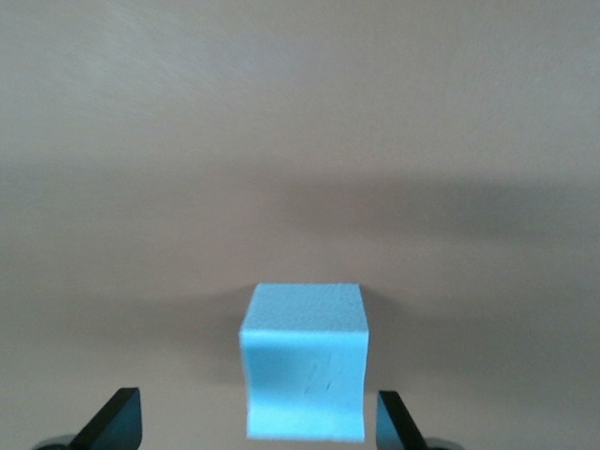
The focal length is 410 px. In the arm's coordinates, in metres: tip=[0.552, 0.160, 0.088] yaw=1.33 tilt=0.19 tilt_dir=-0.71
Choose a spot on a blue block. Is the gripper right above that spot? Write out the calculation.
Blue block: pixel (304, 332)
Spot straight below the gripper: (270, 363)
Gap right in the picture ~ 0.016 m
Gap up in the picture ~ 0.016 m
Picture right, in the arm's axes = (cos(yaw), sin(yaw)) = (cos(1.33), sin(1.33)) = (0.238, 0.971)
Picture up, in the arm's axes = (-sin(yaw), cos(yaw)) = (-0.971, 0.238)
Move = gap right * picture right + gap up * picture up = 0.016 * (0.238, 0.971) + 0.016 * (-0.971, 0.238) = (-0.012, 0.019) m
Goal = tip + move = (0.552, 0.160) + (-0.012, 0.019) = (0.540, 0.179) m
Distance to move = sqrt((-0.012)**2 + 0.019**2) = 0.022 m
Lined up (within 0.02 m)? 0.022 >= 0.02, so no
